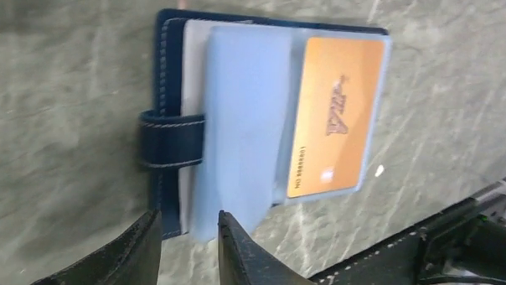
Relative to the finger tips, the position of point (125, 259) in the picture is lower.
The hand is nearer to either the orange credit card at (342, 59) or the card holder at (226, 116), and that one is the card holder.
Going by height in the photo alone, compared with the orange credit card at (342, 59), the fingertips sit lower.
